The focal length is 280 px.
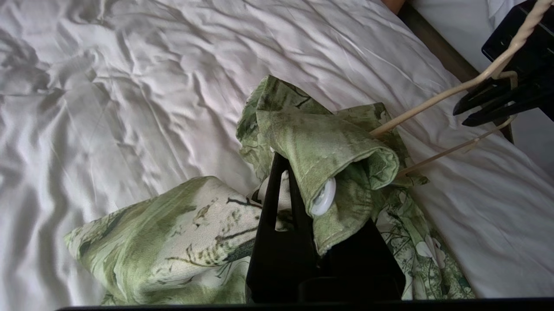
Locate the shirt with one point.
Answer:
(328, 147)

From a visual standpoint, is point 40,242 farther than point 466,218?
No

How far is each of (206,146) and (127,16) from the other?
29.2 centimetres

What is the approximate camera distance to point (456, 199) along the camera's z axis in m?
0.444

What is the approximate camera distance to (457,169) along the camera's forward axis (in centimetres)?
46.6

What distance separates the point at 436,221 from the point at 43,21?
70.2 centimetres

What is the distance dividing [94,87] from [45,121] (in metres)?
0.081

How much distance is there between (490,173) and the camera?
0.471 m

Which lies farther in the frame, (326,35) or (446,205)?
(326,35)

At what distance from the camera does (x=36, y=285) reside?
301mm

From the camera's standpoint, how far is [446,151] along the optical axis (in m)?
0.476

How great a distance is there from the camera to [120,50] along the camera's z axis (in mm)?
457

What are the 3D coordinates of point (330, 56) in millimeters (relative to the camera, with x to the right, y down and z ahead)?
(106, -199, 531)

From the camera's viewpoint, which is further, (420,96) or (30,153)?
(420,96)

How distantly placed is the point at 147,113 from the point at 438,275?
18.48 inches

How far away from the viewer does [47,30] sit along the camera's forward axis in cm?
45.1

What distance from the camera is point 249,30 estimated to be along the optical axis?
0.524 meters

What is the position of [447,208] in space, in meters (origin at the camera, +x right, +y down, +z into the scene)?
(0.270, 0.076, 0.435)
